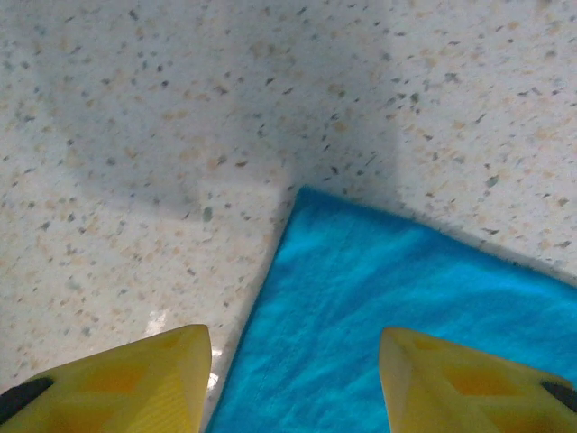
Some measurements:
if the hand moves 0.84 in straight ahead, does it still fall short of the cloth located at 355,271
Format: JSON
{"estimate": true}
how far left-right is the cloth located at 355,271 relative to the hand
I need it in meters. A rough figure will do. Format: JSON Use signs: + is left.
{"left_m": -0.02}
